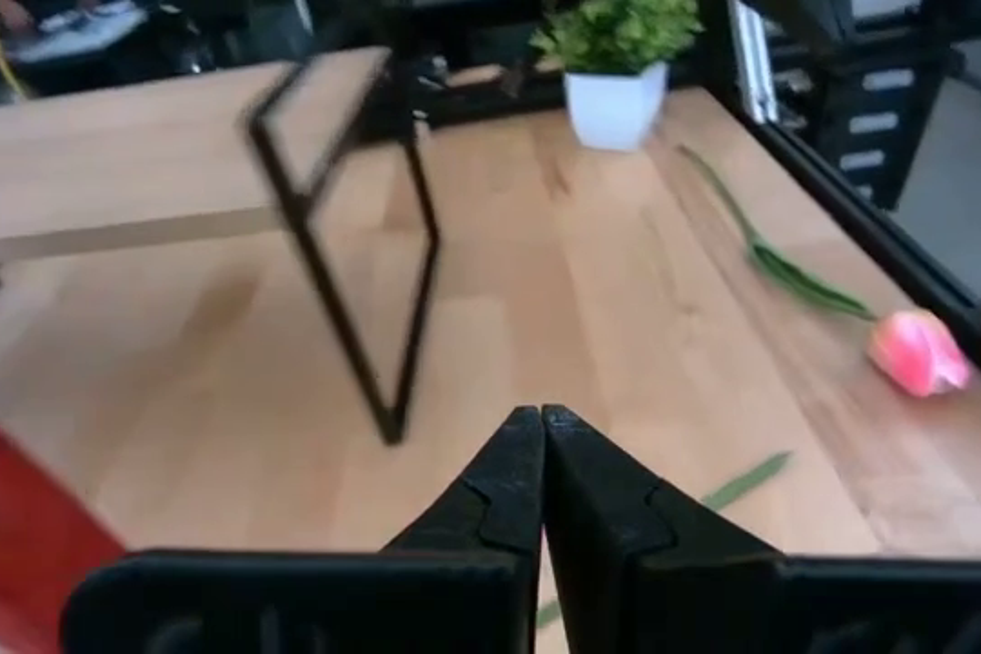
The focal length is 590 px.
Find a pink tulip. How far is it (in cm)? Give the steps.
Pixel: (918, 355)
Edges: (893, 315), (938, 392)
Size in the image = √((938 − 893)² + (392 − 315)²) = 89 px
Real size ≈ 4.1 cm
Depth = focal length × real size ÷ size in the image = 590 × 4.1 ÷ 89 = 27.2 cm
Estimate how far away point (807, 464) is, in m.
0.27
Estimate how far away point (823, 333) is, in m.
0.33
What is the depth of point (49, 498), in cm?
21.7
